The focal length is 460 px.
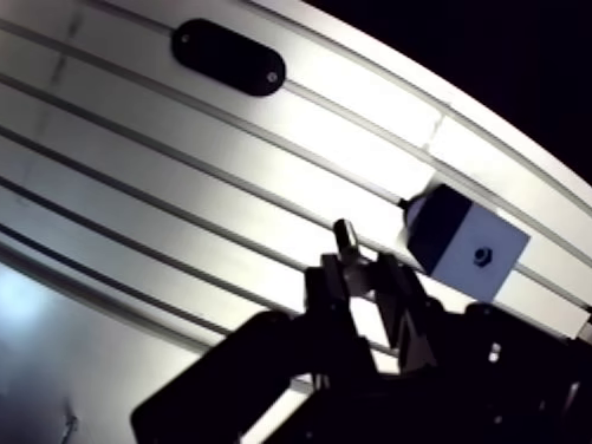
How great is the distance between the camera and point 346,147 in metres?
0.41

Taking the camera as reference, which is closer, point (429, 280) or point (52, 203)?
point (52, 203)

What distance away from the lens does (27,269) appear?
412 millimetres

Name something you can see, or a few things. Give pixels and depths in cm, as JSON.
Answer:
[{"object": "block", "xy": [454, 230], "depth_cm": 37.1}, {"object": "table", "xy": [134, 177], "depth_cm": 40.1}, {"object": "bolt", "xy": [344, 239], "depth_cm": 20.3}]

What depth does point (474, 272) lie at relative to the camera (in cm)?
37.9

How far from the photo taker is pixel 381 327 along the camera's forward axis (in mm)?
470

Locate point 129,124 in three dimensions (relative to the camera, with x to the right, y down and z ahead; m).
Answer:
(-0.150, -0.089, 0.386)

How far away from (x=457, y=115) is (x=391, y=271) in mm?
308

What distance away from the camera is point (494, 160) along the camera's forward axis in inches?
16.54

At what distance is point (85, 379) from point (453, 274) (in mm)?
403

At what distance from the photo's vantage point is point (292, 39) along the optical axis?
0.37 meters

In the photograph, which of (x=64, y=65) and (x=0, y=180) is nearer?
(x=64, y=65)

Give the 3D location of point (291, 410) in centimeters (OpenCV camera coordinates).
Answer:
(-0.4, 21.3, 48.1)

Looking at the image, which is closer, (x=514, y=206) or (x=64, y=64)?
(x=64, y=64)

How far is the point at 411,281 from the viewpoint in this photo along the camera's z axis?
0.512 ft

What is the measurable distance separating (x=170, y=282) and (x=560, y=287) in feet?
1.48

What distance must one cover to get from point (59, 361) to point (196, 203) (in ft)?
0.81

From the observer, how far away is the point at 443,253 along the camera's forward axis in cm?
37.2
